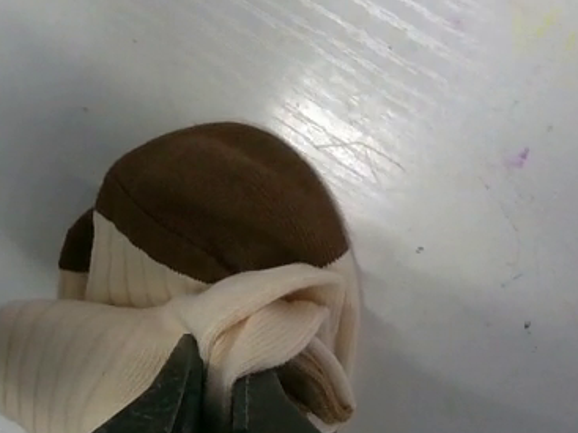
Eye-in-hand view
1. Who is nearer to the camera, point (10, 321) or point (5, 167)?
point (10, 321)
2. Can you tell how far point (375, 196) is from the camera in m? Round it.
~0.15 metres
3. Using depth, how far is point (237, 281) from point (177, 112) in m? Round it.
~0.05 metres
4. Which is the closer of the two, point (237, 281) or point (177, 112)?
point (237, 281)
